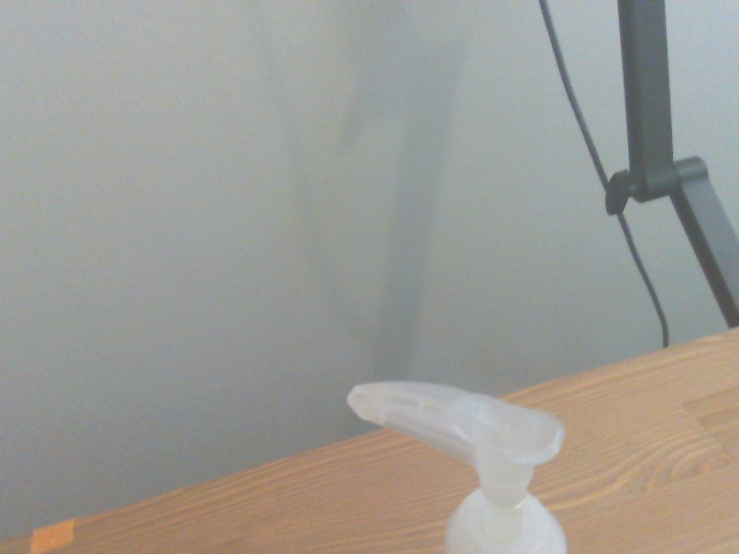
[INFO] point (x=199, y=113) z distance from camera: 55.1cm.
